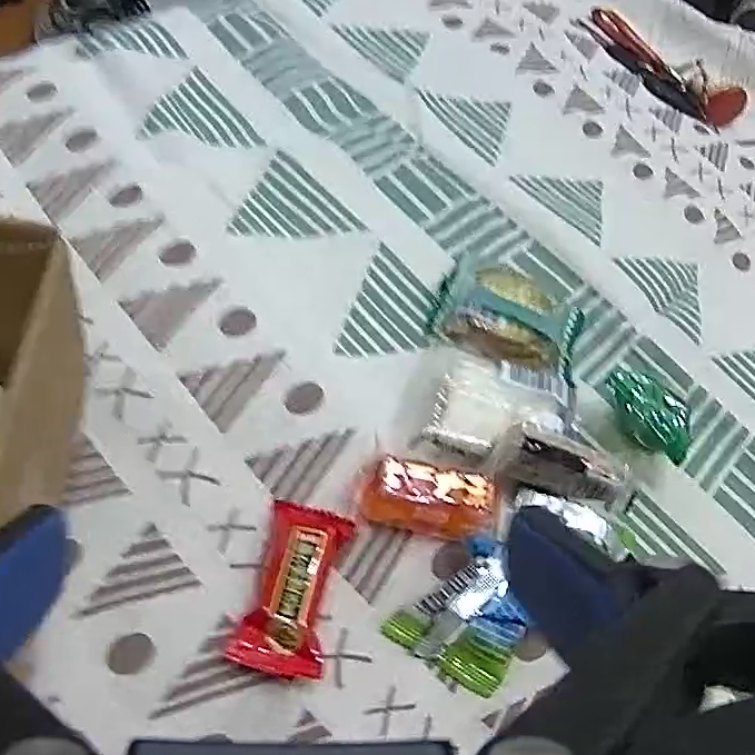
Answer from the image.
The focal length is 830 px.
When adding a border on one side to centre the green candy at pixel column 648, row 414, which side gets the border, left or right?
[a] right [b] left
[a] right
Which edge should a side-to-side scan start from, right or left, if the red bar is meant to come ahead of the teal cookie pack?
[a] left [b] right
[a] left
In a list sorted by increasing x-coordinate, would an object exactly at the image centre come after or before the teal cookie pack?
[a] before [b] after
[a] before
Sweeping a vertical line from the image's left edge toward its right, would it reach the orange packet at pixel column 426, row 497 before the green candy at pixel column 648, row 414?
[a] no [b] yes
[b] yes
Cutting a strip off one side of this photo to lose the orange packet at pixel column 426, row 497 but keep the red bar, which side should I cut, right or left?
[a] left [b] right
[b] right
